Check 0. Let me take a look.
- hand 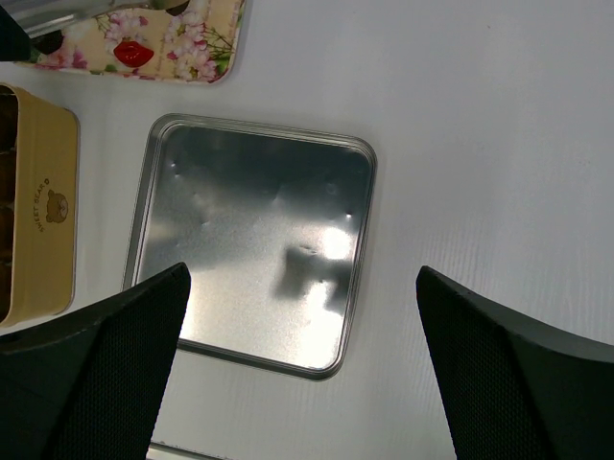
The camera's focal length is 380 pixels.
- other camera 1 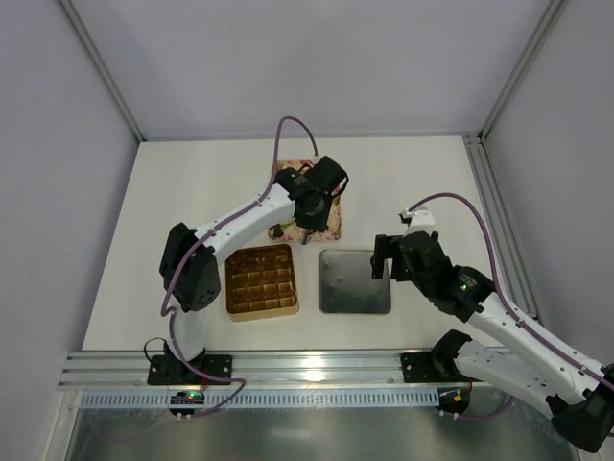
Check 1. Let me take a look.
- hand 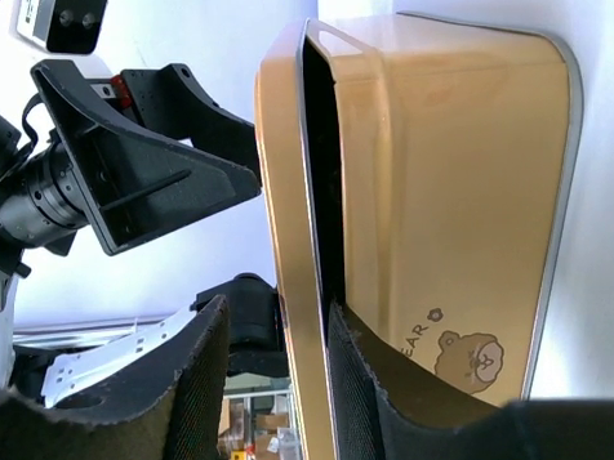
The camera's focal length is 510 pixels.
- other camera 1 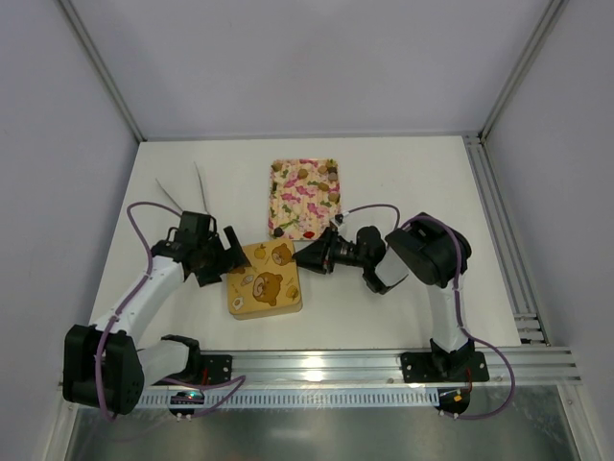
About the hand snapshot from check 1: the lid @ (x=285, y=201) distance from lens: 0.129 metres
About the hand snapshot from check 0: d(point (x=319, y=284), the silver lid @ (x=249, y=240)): 0.065 metres
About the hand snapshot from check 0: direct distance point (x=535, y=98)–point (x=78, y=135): 0.370 metres
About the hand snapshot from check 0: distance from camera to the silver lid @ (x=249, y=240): 0.300 metres
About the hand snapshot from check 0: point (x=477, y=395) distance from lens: 0.097 metres
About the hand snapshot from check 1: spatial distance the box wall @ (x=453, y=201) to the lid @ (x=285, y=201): 0.043 metres
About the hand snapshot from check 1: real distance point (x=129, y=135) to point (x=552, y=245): 0.195 metres
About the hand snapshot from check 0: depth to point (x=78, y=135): 0.324 metres
